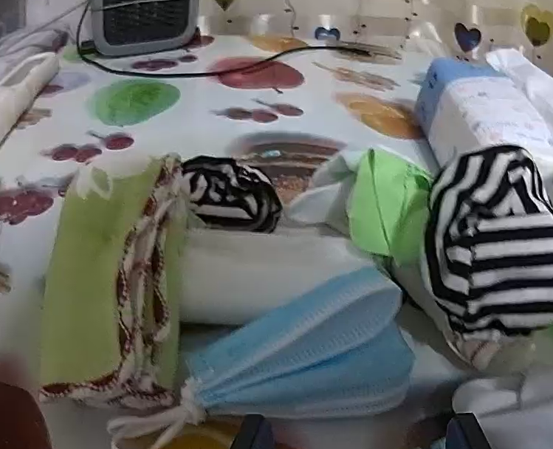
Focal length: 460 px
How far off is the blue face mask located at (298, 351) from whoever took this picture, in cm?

15.3 centimeters

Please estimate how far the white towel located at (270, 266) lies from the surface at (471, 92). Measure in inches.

7.5 inches

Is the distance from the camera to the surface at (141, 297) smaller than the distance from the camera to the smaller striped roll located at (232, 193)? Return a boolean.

true

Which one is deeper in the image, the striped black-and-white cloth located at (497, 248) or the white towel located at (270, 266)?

the white towel

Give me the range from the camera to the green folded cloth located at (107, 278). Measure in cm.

15.8 centimeters

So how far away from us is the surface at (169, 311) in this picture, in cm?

16.8 centimeters

